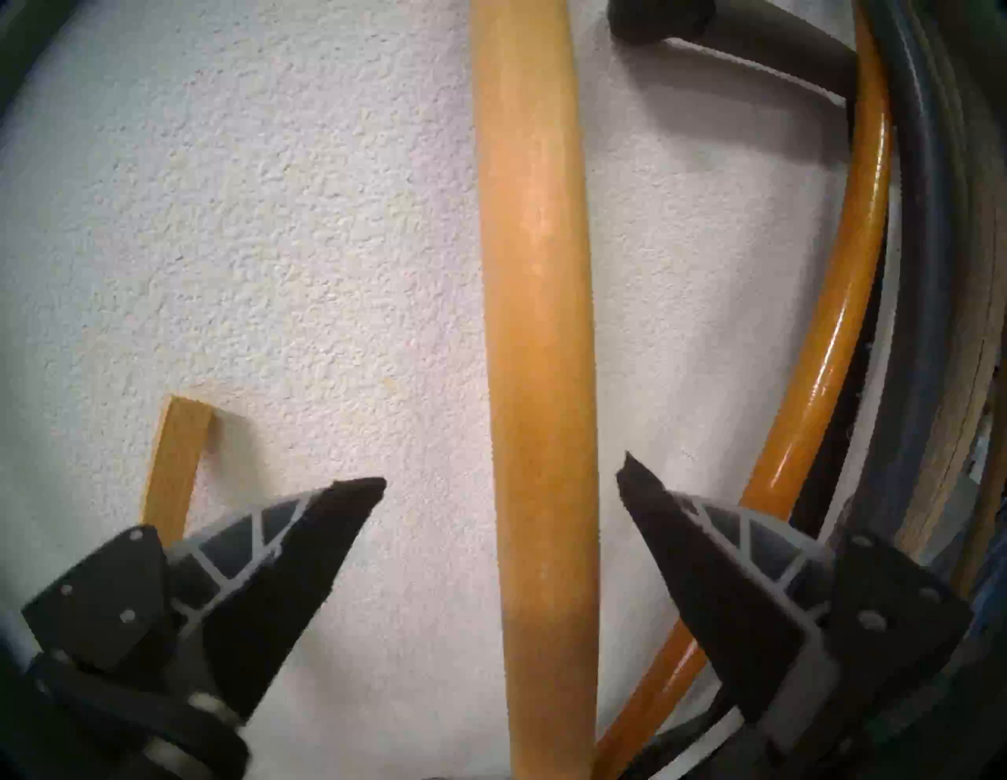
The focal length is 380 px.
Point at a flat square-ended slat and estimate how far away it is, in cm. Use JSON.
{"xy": [537, 326], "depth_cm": 9.6}
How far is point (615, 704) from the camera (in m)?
0.37
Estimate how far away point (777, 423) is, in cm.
15.7
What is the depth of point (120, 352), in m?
0.15
